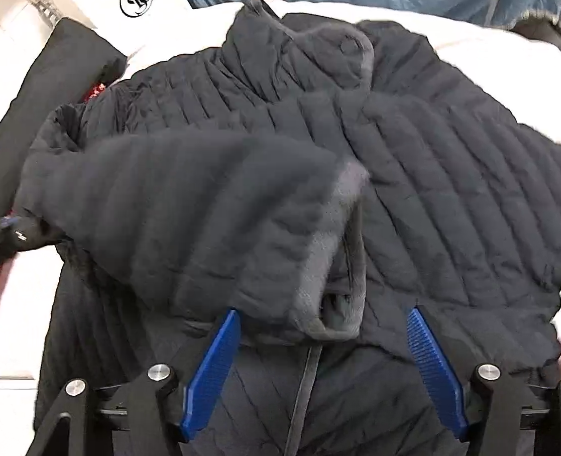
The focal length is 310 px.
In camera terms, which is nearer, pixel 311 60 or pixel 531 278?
pixel 531 278

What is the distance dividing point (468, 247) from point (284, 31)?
26.6cm

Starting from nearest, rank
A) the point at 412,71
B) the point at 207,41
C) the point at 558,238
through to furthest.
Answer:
1. the point at 558,238
2. the point at 412,71
3. the point at 207,41

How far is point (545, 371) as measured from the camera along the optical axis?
0.154 meters

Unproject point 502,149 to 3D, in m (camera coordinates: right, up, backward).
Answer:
(0.155, 0.057, -0.173)

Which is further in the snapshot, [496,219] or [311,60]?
[311,60]

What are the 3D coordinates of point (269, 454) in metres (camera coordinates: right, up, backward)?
(-0.015, -0.181, -0.200)

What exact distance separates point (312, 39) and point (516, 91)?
0.234m

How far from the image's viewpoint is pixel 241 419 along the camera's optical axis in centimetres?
21.6

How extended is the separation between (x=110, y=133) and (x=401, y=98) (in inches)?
12.30

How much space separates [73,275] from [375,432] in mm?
325

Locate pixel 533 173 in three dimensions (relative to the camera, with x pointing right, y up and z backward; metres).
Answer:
(0.182, 0.042, -0.166)

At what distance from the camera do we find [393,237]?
199 mm

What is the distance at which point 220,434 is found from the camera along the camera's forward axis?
216mm

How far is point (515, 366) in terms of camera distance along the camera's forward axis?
157 mm

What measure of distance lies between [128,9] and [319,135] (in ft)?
3.488

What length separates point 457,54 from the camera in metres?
0.280

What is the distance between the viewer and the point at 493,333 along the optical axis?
170 millimetres

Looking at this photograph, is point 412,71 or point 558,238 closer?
point 558,238

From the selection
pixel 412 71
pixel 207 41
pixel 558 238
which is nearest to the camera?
pixel 558 238

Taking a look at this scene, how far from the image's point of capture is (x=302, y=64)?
9.84 inches

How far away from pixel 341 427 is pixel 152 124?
34.2 cm

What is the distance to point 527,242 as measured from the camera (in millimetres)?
168
